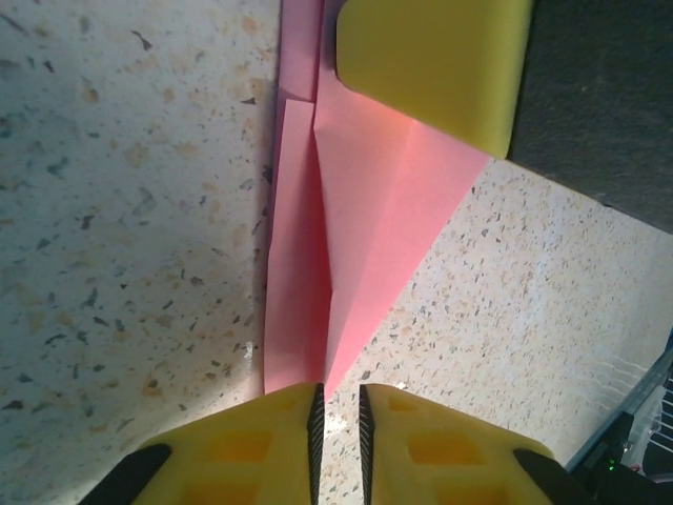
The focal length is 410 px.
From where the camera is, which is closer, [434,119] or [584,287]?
[434,119]

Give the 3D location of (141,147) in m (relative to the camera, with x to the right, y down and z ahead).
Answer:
(-0.035, -0.019, 0.073)

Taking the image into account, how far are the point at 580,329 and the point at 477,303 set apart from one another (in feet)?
0.49

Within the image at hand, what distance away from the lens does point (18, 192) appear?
2.50 inches

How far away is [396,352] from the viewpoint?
140 millimetres

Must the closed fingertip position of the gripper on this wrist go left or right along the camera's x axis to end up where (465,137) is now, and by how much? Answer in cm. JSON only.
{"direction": "right", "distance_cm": 2.0}

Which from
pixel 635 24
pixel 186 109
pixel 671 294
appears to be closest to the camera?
pixel 635 24

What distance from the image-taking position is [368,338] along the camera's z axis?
12.8cm

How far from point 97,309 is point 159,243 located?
0.02m

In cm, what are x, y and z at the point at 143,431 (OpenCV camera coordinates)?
(-4.2, 3.9, 8.8)

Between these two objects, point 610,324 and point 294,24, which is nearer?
point 294,24

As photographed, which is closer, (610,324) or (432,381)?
(432,381)

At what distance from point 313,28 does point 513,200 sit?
112 millimetres

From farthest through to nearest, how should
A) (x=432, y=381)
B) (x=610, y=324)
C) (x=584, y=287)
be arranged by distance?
(x=610, y=324)
(x=584, y=287)
(x=432, y=381)

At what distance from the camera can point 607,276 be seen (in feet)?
0.91

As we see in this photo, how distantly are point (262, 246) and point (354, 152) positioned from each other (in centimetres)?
3.4

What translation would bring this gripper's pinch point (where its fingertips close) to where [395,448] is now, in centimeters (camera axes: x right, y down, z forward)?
(0.8, -0.4, -3.1)

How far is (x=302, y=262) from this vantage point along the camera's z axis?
103 mm

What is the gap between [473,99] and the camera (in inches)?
2.48

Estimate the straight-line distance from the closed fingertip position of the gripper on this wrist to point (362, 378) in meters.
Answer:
0.04

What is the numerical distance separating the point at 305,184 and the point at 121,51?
45 millimetres

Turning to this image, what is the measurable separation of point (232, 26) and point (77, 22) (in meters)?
0.03

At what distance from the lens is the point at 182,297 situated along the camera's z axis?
0.09 m

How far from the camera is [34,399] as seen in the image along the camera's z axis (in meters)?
0.07

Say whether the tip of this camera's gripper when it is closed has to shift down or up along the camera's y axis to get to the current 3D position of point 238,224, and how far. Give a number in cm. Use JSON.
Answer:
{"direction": "up", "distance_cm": 4.0}

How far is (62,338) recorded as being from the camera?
0.07 metres

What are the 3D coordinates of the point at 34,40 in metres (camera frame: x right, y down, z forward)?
(-0.045, -0.031, 0.060)
